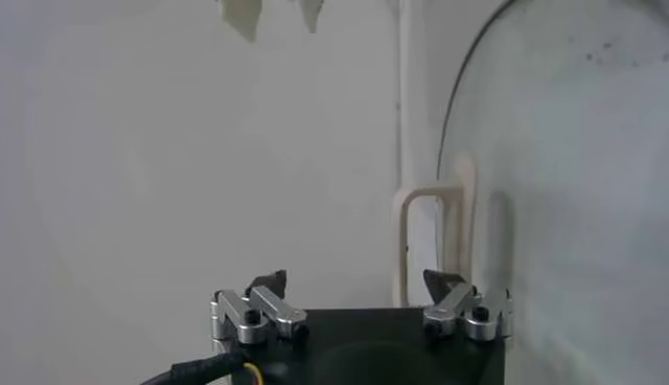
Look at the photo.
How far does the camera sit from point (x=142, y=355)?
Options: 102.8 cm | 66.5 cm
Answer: 66.5 cm
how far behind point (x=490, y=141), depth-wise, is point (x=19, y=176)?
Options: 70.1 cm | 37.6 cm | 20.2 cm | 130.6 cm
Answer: 37.6 cm
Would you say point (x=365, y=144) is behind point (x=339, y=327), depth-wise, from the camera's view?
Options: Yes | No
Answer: Yes
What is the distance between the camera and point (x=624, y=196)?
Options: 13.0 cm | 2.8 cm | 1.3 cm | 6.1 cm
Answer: 13.0 cm
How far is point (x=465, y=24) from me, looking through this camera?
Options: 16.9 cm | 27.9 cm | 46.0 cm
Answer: 27.9 cm
